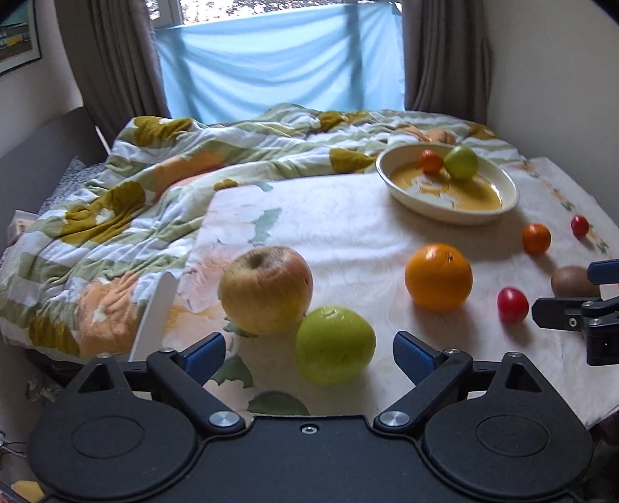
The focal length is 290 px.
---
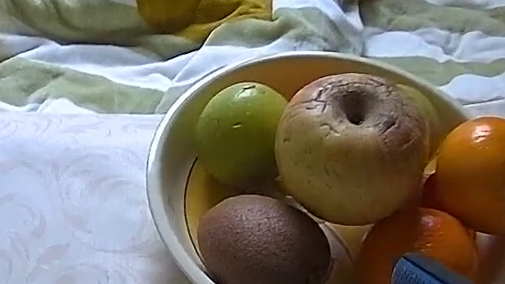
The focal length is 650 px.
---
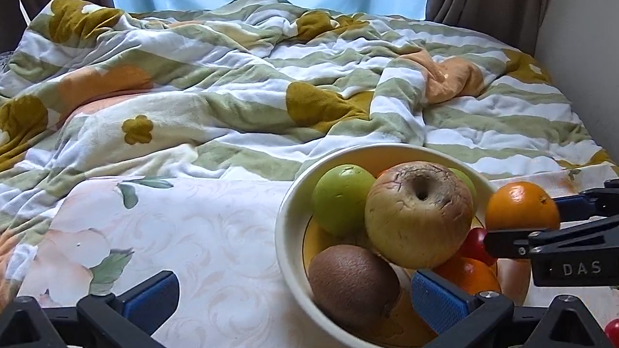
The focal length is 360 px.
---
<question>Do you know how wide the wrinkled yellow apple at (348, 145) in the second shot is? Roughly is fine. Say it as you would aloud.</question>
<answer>seven centimetres</answer>
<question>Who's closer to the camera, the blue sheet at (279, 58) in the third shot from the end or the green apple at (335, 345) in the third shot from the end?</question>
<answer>the green apple</answer>
